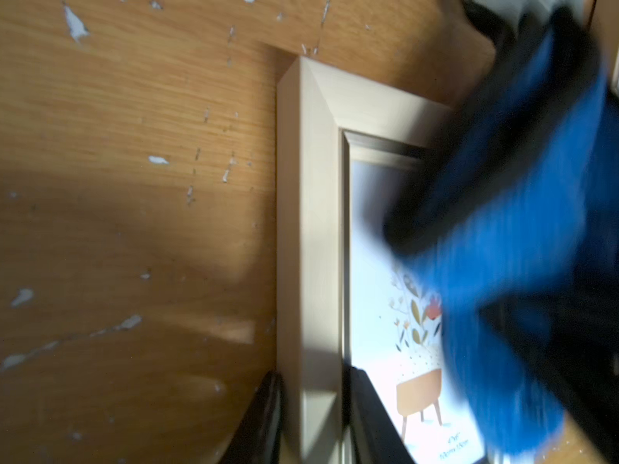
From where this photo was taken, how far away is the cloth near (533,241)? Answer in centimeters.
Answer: 9.6 centimetres
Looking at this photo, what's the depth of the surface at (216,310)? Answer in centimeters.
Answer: 8.8 centimetres
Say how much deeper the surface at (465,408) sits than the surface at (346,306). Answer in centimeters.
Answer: 4.2 centimetres
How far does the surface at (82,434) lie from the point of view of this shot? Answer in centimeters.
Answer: 7.3 centimetres
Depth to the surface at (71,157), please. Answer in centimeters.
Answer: 7.1 centimetres
